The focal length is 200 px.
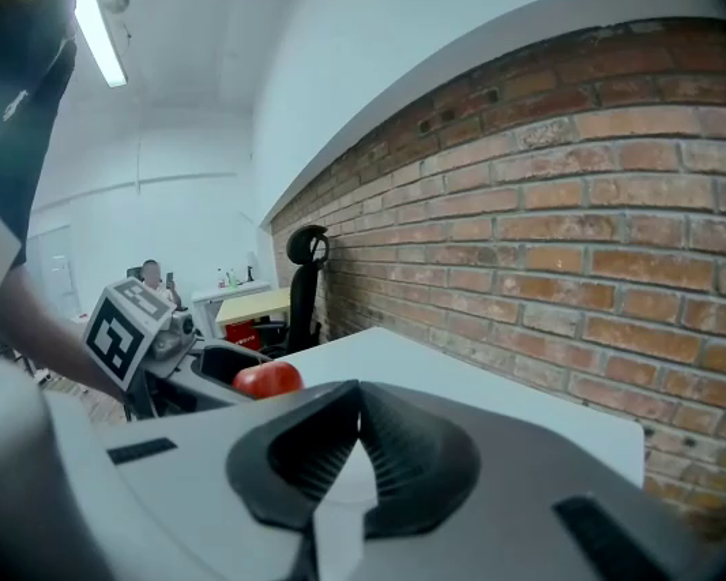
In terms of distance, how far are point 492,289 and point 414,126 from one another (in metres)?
0.464

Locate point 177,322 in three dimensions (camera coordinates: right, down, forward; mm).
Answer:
(-188, 34, 170)

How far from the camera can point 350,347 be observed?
2.073ft

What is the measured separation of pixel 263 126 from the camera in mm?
1385

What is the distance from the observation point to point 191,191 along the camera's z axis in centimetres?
175.9

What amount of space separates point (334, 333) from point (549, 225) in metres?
1.053

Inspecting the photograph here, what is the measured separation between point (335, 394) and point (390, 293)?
1.976ft

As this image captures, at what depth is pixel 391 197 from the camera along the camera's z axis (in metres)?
0.590

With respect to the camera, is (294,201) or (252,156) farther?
(252,156)

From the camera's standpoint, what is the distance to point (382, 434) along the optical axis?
8.7 centimetres

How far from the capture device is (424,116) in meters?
0.422

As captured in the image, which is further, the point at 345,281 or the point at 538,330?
the point at 345,281

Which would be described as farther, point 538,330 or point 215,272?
point 215,272

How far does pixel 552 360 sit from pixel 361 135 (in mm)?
774

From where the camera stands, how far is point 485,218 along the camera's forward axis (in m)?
0.377

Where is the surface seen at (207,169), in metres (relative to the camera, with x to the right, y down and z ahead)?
(-1.752, -1.335, 1.810)

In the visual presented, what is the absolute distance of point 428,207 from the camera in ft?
1.612

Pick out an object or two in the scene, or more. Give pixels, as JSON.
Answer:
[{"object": "ceiling light", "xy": [100, 32]}, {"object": "distant seated person", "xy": [150, 274]}]
